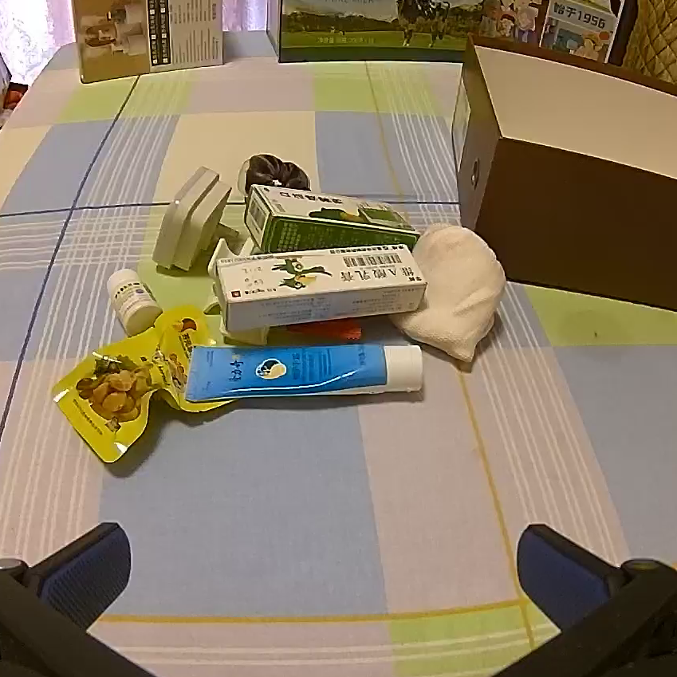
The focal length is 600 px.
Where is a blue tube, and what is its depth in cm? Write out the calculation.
Position in the image: (222, 371)
Edges: (189, 374), (421, 371)
Size in pixels = sqrt((421 - 189)^2 + (374 - 371)^2) = 232 px
Physical size: about 14.0 cm
Distance = focal length * physical size / size in pixels = 600 * 14.0 / 232 = 36.2 cm
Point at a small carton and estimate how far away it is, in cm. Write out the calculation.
Position in the image: (378, 278)
Edges: (218, 297), (420, 274)
Size in pixels = sqrt((420 - 218)^2 + (297 - 274)^2) = 203 px
Physical size: about 12.7 cm
Distance = focal length * physical size / size in pixels = 600 * 12.7 / 203 = 37.5 cm
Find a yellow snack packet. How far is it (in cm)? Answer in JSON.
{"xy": [103, 397], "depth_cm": 33.0}
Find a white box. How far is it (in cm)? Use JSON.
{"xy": [151, 12], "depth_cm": 58.9}
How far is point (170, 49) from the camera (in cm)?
63.6
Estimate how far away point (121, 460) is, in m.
0.325
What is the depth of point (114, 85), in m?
0.632
